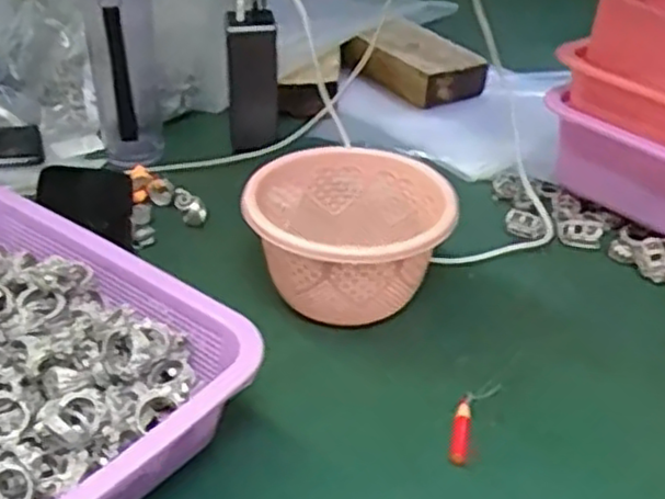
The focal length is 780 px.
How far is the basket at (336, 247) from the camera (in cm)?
58.2
